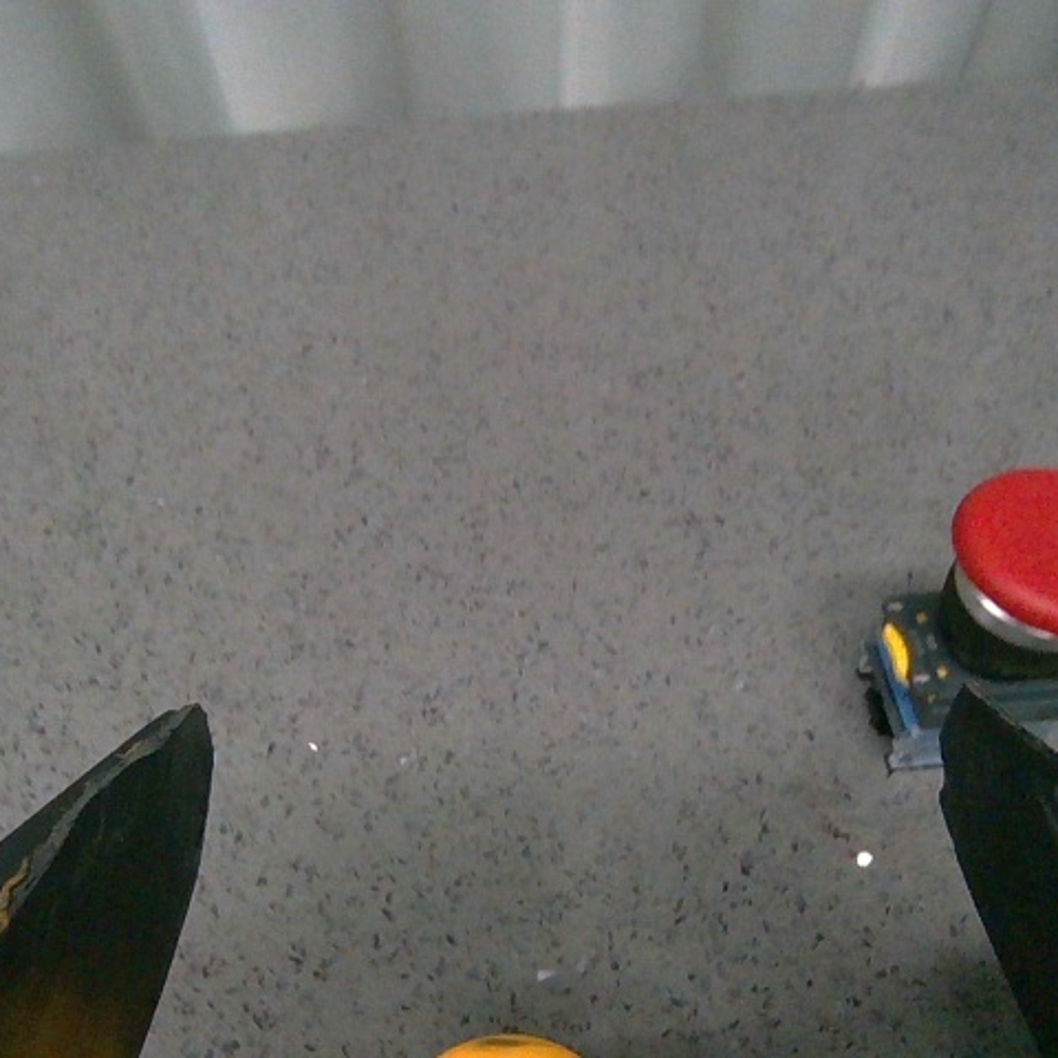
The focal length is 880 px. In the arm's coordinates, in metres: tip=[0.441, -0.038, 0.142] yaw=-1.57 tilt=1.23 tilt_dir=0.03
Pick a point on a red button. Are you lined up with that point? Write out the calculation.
Red button: at (1043, 585)
Spot straight below the gripper: (553, 985)
Offset right in the image ≈ 0.090 m
Offset up in the image ≈ 0.046 m
Image right, in the arm's axes = (cos(yaw), sin(yaw)) = (cos(-1.57), sin(-1.57)) = (0.001, -1.000)
Image up, in the arm's axes = (-sin(yaw), cos(yaw)) = (1.000, 0.001)
Move = offset right × image right + offset up × image up = 0.090 × (0.001, -1.000) + 0.046 × (1.000, 0.001) = (0.046, -0.090) m
Target = tip + move = (0.441, -0.038) + (0.046, -0.090) = (0.487, -0.128) m
Length of the move = √(0.046² + (-0.090)²) = 0.101 m
Lined up (within 0.02 m)? 0.101 ≥ 0.02, so no
